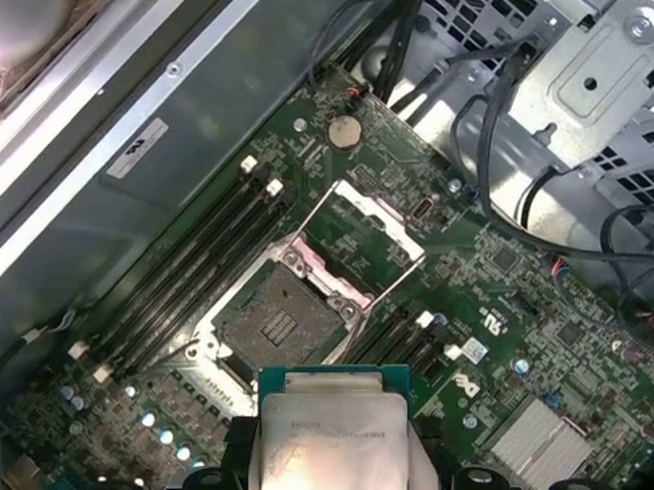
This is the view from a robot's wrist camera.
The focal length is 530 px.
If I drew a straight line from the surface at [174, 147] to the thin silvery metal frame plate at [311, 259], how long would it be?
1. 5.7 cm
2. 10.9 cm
2.
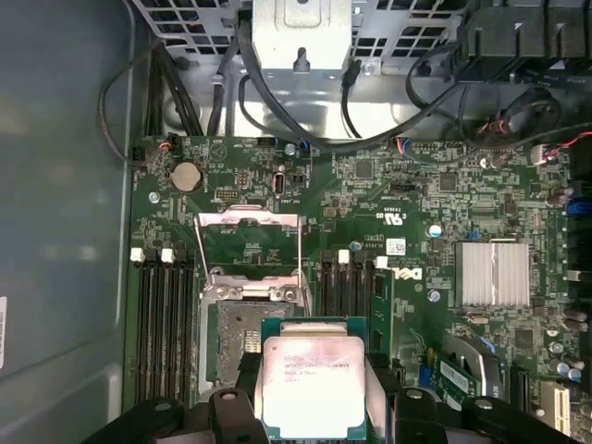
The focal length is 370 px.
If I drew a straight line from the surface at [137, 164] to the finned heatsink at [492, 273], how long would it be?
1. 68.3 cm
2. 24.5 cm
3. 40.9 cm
2.
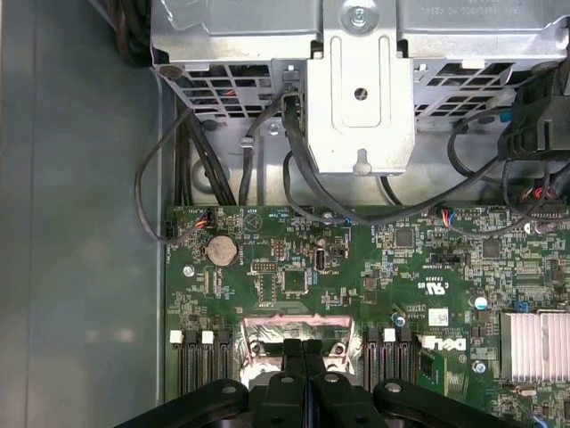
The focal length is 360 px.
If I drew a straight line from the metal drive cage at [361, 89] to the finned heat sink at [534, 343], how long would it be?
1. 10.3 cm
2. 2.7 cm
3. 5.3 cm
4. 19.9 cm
4.
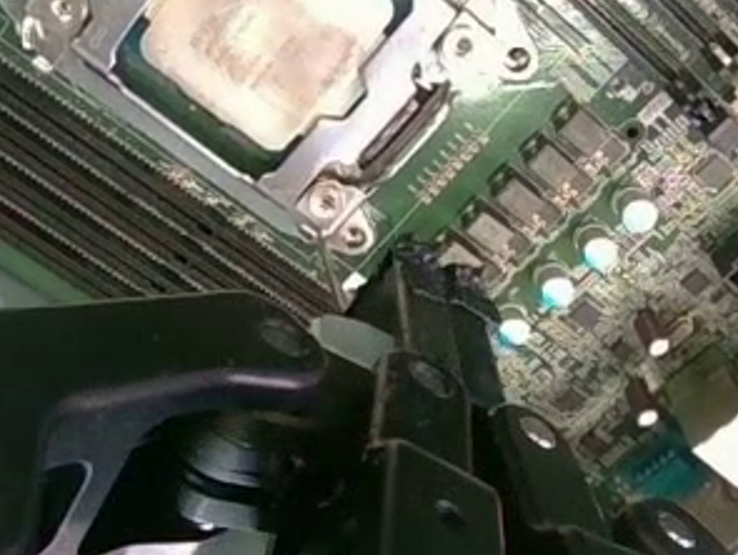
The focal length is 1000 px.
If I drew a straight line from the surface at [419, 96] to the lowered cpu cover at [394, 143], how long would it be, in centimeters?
1.2 cm
